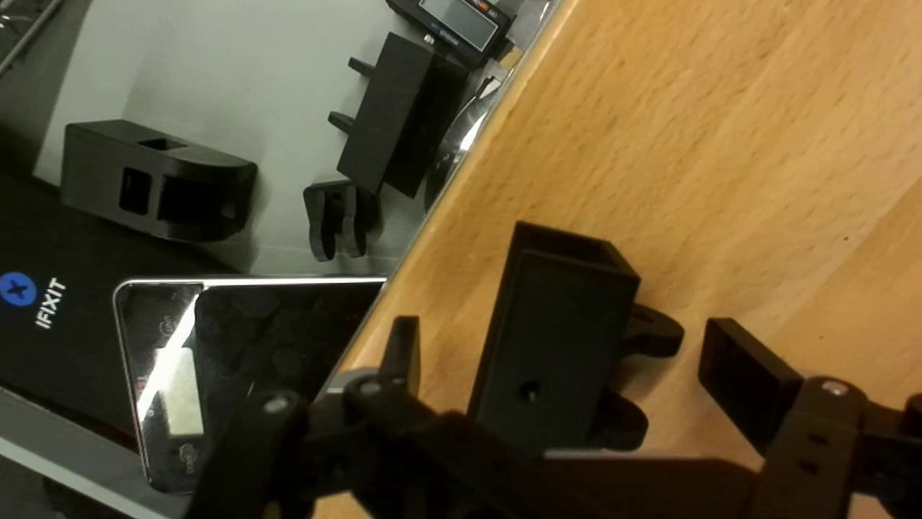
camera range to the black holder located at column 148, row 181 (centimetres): 28
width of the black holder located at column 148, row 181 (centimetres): 6
